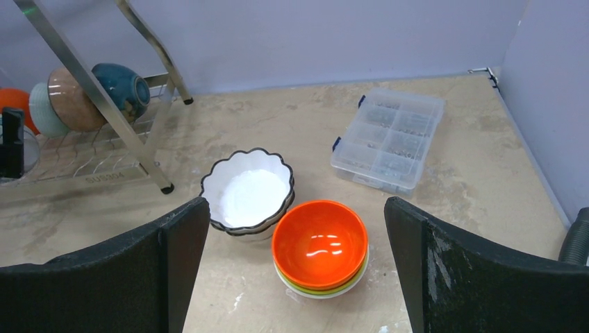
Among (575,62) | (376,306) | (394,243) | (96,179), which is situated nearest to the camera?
(394,243)

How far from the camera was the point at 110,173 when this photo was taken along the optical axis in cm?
49.1

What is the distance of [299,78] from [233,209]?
0.383 m

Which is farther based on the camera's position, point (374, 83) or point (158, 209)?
point (374, 83)

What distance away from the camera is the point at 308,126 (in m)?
0.597

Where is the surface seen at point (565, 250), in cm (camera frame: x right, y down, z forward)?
(32.1, 9.5, 36.0)

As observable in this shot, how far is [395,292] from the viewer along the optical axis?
378mm

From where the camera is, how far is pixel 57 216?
54.5 cm

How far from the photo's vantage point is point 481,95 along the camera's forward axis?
0.580 meters

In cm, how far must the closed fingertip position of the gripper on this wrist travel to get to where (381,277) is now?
29.3

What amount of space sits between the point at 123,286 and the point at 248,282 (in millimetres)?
361

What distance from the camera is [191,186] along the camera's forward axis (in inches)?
21.33

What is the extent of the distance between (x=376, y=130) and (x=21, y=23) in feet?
2.638

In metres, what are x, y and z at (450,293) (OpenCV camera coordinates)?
(0.043, 0.035, 0.087)

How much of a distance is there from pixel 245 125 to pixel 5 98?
18.26 inches

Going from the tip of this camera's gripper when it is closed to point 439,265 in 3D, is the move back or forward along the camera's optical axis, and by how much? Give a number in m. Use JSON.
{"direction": "back", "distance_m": 0.057}

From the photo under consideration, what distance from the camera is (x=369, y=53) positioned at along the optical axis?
0.644m

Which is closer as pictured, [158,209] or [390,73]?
[158,209]

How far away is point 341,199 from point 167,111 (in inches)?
15.34

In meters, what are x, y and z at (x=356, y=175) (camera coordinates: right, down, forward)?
(0.088, 0.007, 0.473)

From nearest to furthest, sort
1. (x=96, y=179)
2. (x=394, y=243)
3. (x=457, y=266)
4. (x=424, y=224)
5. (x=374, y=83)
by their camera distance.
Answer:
1. (x=457, y=266)
2. (x=424, y=224)
3. (x=394, y=243)
4. (x=96, y=179)
5. (x=374, y=83)

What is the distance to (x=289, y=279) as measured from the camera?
13.08 inches

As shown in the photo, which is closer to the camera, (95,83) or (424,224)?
(424,224)

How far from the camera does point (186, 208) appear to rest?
123 mm

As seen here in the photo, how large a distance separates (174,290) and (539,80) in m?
0.635

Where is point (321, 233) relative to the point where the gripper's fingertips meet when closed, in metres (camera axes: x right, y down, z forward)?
(0.029, 0.064, 0.239)

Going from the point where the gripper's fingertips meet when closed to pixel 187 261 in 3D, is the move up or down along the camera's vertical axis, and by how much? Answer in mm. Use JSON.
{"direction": "down", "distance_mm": 21}
